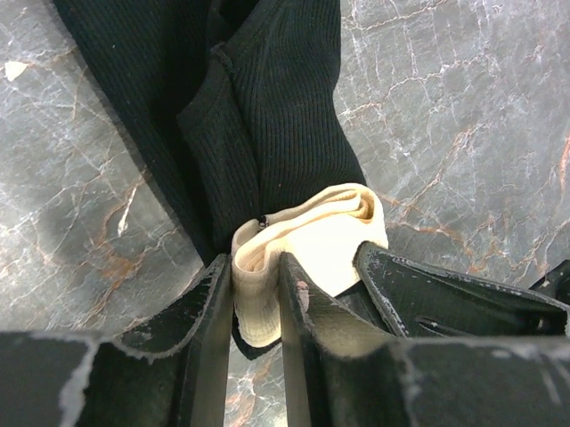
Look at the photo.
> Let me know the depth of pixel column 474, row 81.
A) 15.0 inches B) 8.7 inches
B
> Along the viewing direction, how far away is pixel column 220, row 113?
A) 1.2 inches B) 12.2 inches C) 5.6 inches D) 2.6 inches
C
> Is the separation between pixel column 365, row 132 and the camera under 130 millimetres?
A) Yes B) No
B
